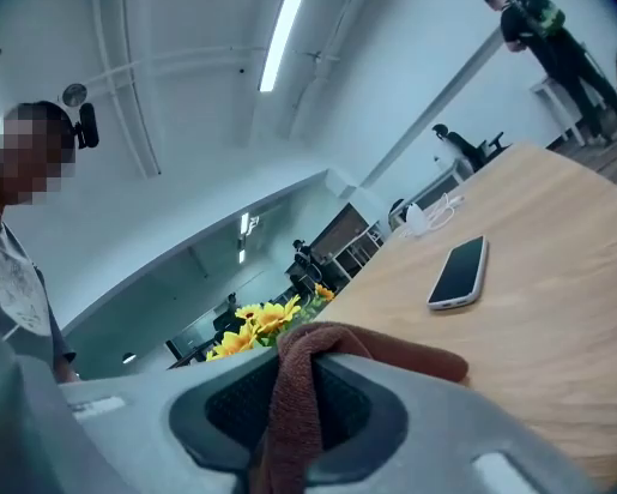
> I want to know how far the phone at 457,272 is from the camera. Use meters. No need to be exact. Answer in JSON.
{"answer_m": 0.25}
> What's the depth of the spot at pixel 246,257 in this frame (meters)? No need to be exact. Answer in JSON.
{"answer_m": 5.75}
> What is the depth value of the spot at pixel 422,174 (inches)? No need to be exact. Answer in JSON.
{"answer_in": 104}
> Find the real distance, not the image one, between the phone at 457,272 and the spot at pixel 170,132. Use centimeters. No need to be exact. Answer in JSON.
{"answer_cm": 313}
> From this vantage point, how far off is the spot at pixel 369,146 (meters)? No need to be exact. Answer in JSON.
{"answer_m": 2.87}
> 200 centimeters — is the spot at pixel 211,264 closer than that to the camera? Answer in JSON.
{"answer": false}
